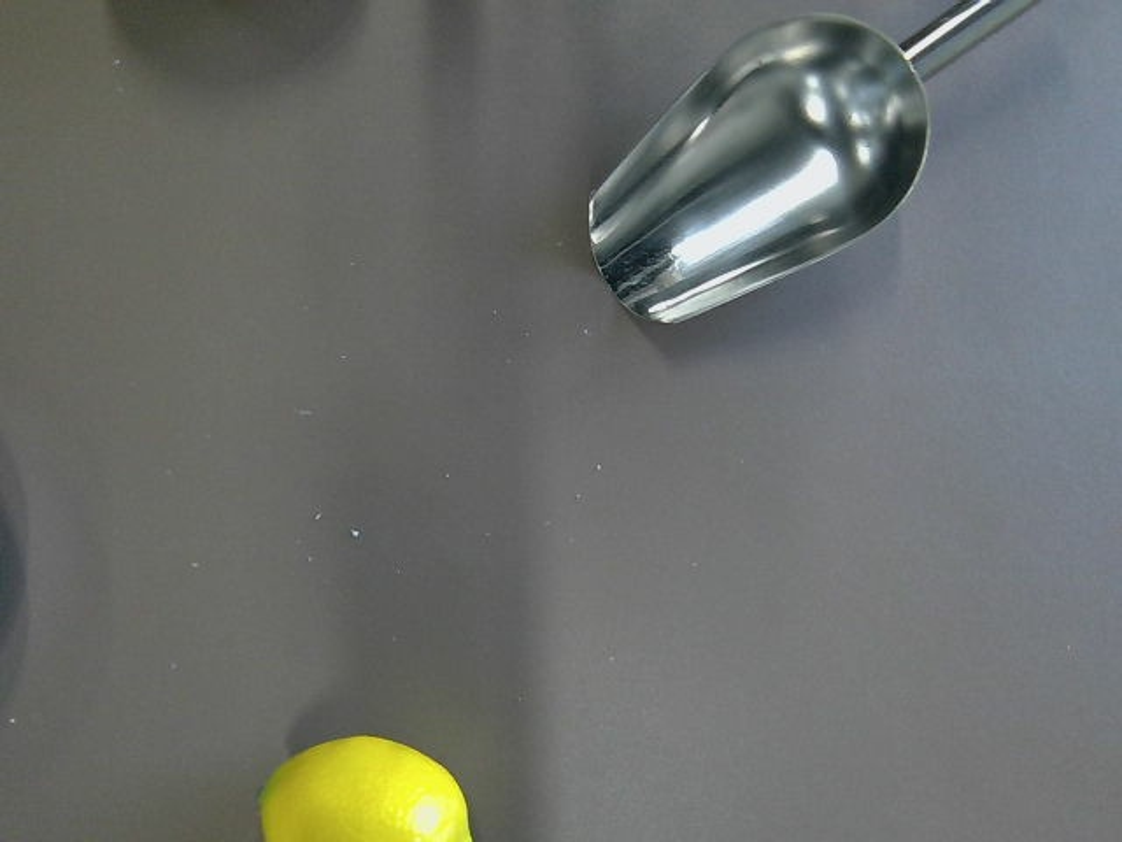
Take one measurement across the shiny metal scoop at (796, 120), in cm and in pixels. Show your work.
Actual span ≈ 9.7 cm
Opposite edges: (728, 52), (889, 213)
Span in the image = √((889 - 728)² + (213 - 52)²) = 228 px
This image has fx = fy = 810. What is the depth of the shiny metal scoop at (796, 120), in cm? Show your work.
Depth = focal length · actual span / span in the image = 810 · 9.7 / 228 = 34.5 cm
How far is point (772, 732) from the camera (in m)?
0.368
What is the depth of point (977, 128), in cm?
37.1
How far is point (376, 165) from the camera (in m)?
0.391
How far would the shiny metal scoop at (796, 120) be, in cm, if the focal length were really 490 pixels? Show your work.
Depth = focal length · actual span / span in the image = 490 · 9.7 / 228 = 20.8 cm
